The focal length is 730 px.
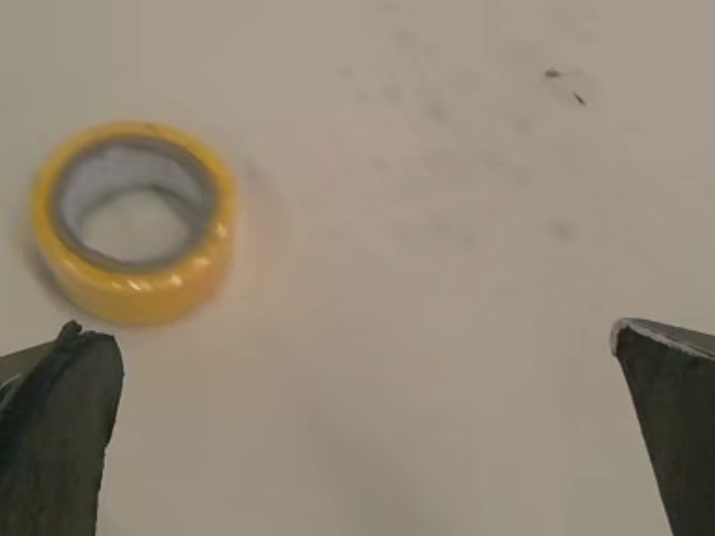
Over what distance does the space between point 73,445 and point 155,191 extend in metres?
0.111

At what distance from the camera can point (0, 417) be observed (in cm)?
6.6

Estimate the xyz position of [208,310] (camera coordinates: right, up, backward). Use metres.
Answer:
(-0.035, -0.010, -0.169)

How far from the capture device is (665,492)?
9.2cm

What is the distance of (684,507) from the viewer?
0.285 feet

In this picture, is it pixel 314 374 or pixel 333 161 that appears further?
pixel 333 161

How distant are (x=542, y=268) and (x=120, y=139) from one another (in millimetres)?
109

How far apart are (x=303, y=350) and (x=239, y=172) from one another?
0.168 feet

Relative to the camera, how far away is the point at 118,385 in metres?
0.098

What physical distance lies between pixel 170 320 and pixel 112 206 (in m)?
0.035

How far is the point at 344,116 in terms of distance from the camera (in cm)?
20.4

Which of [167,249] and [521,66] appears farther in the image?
[521,66]

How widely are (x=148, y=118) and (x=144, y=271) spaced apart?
0.053 meters

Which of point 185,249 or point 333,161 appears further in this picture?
point 333,161

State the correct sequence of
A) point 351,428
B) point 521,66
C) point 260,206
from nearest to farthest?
point 351,428 → point 260,206 → point 521,66

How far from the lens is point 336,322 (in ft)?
0.568

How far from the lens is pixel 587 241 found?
0.644 ft

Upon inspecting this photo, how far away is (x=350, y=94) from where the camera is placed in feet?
0.681

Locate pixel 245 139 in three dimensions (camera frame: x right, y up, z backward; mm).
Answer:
(-30, 34, -194)

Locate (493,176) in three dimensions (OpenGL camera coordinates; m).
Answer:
(0.037, 0.025, -0.202)

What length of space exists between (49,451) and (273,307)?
0.334 feet

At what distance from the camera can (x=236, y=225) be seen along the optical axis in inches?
7.14

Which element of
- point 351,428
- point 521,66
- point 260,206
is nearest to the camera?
point 351,428
